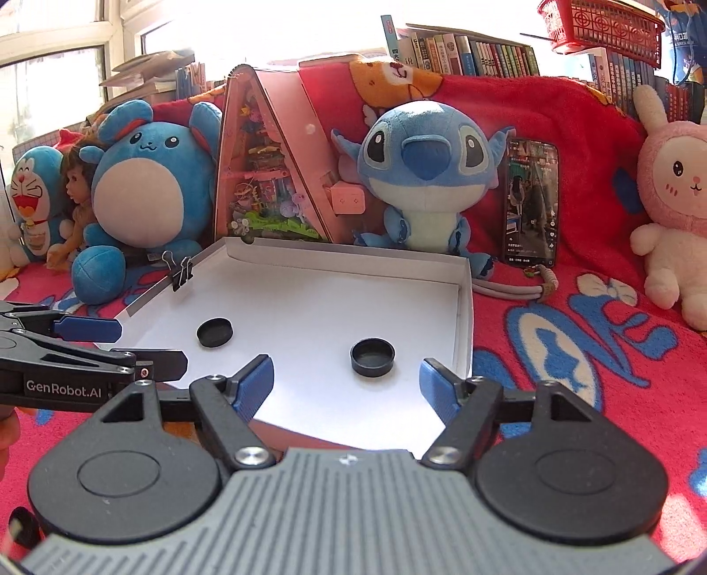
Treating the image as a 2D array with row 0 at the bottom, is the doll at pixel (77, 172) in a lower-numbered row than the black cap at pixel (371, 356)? No
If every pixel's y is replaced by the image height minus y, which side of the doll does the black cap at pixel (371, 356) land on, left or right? Right
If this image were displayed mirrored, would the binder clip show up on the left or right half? Right
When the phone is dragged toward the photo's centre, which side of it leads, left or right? Left
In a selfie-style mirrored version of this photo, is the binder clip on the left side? No
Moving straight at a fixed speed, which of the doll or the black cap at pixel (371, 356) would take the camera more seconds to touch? The doll
